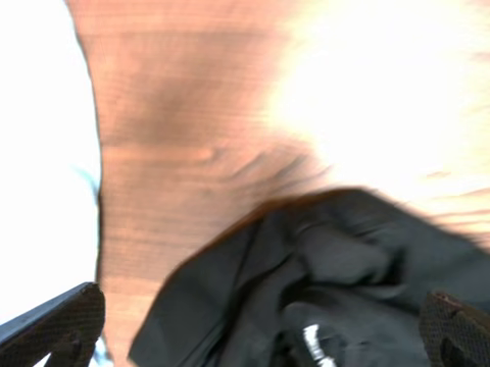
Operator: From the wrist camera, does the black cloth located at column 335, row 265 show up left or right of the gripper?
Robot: right
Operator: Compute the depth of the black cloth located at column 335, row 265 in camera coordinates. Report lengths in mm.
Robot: 244 mm
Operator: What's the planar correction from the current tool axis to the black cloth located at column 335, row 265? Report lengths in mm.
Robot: right by 52 mm, down by 89 mm
